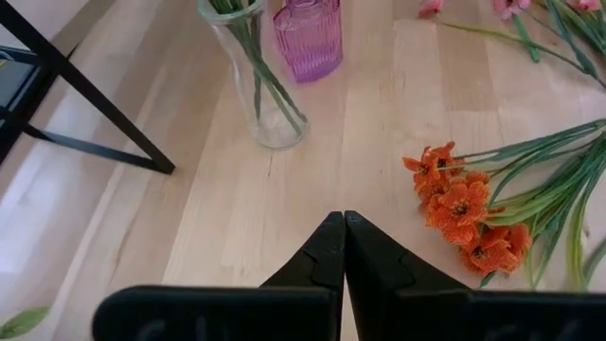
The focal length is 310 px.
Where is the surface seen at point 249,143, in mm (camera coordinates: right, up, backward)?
(-56, 30, -308)

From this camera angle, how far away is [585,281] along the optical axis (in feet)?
0.69

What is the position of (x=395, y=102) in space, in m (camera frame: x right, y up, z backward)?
(0.089, 0.071, -0.305)

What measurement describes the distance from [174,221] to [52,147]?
0.19 meters

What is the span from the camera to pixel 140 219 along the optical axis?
0.28m

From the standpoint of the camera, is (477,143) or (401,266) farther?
(477,143)

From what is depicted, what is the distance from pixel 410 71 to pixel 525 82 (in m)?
0.11

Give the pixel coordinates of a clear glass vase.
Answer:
(258, 81)

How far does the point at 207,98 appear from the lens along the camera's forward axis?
0.34 m

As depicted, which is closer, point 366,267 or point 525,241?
point 366,267

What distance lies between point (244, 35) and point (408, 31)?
0.746 feet

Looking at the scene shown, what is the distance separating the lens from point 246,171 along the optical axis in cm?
29.3

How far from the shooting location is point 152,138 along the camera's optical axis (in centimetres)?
32.8

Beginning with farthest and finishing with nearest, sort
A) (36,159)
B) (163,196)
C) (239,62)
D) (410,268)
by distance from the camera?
(36,159) > (163,196) > (239,62) > (410,268)

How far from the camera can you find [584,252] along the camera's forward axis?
22.0 centimetres

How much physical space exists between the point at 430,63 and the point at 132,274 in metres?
0.35

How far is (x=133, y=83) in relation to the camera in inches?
14.75

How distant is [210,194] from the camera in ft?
0.94
